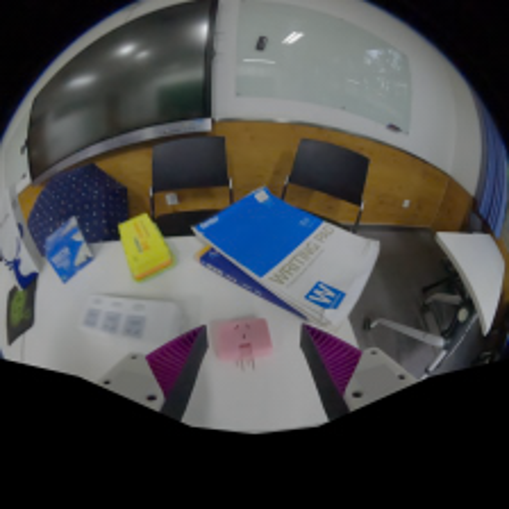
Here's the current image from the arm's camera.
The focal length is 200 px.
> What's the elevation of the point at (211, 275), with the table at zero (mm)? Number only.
0
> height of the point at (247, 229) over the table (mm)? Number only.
31
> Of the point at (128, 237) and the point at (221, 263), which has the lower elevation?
point at (221, 263)
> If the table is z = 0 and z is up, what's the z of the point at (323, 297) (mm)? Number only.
34
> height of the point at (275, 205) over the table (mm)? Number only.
35
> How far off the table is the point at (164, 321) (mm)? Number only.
29
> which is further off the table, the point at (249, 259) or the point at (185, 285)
point at (249, 259)
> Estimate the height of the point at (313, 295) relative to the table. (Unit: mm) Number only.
32
